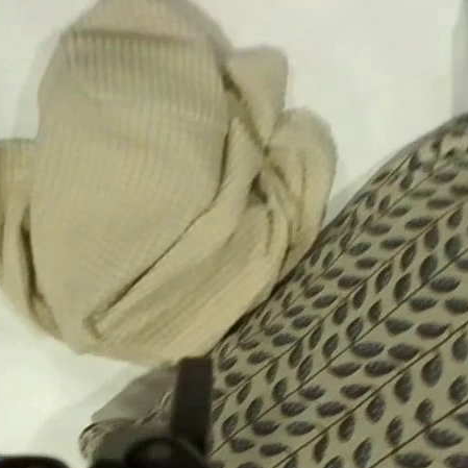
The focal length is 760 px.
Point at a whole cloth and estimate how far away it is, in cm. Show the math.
Position in the image: (137, 193)
Opposite edges: (30, 319), (264, 48)
Apparent span = √((264 - 30)² + (319 - 48)²) = 358 px
Actual span ≈ 29.2 cm
Depth = focal length · actual span / apparent span = 760 · 29.2 / 358 = 62.0 cm
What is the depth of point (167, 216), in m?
0.582
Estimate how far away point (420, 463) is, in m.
0.412
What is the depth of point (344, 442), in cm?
44.5
